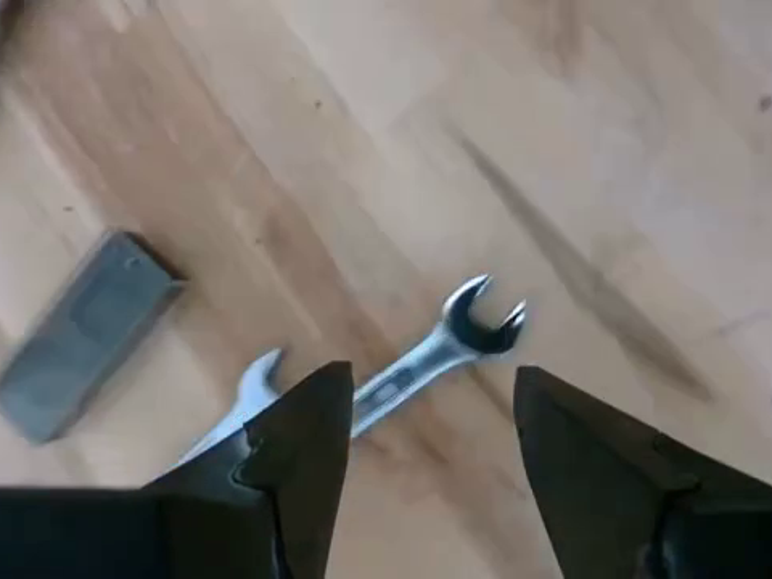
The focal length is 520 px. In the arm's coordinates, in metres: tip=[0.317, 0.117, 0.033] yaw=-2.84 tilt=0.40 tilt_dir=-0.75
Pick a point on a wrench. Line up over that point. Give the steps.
Wrench: at (460, 343)
Where the gripper would land: (452, 356)
Gap right in the picture ≈ 0.002 m
Gap up in the picture ≈ 0.004 m
Picture right, in the arm's axes = (cos(yaw), sin(yaw)) = (cos(-2.84), sin(-2.84)) = (-0.955, -0.297)
Picture up, in the arm's axes = (-sin(yaw), cos(yaw)) = (0.297, -0.955)
Move = gap right × picture right + gap up × picture up = 0.002 × (-0.955, -0.297) + 0.004 × (0.297, -0.955) = (-0.001, -0.004) m
Target = tip + move = (0.317, 0.117) + (-0.001, -0.004) = (0.316, 0.113) m
Length of the move = √((-0.001)² + (-0.004)²) = 0.004 m
Lined up before the move (within 0.02 m)? 0.004 < 0.02, so yes
